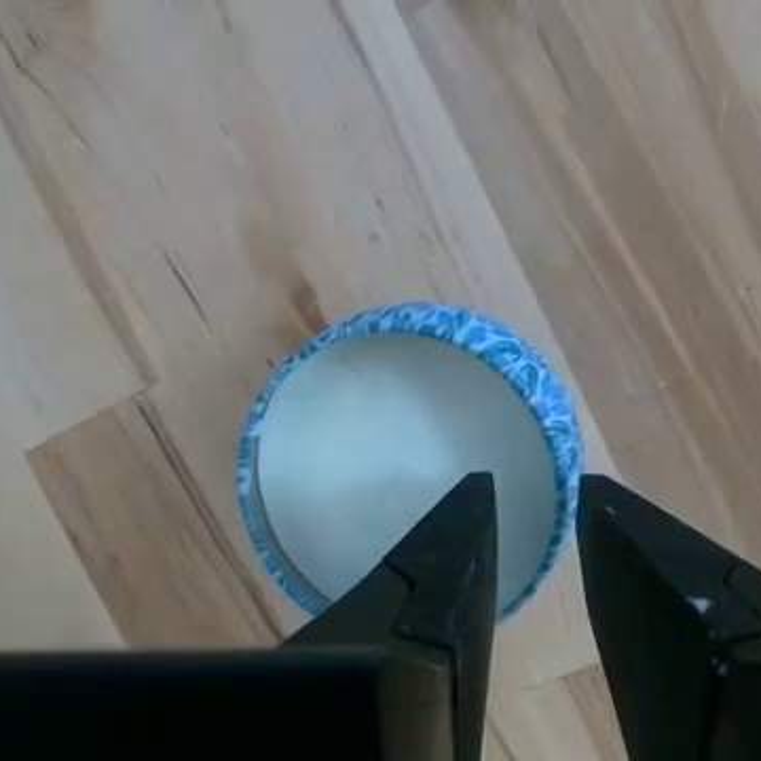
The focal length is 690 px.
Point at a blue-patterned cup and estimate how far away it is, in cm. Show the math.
Location: (415, 400)
Edge pixels: (240, 455), (582, 463)
Size in pixels = sqrt((582 - 240)^2 + (463 - 455)^2) = 342 px
Real size: about 5.9 cm
Depth = focal length * real size / size in pixels = 690 * 5.9 / 342 = 11.9 cm
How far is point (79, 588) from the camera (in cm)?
17.4
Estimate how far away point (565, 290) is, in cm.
14.3
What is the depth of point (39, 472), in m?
0.17
